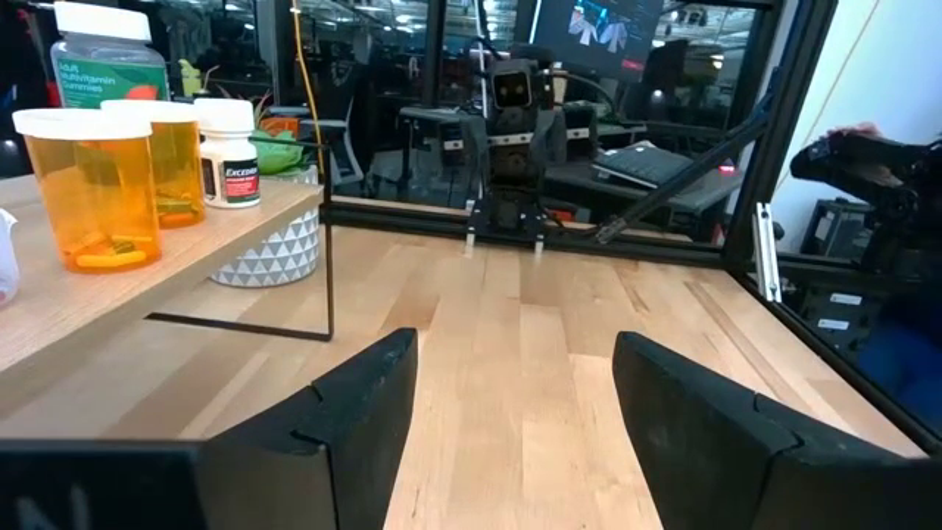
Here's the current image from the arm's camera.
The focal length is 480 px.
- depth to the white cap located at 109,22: 12.1 in
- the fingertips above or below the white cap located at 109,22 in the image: below
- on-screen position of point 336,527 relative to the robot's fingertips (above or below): below
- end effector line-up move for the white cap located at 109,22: 9.8 in left; 4.0 in up
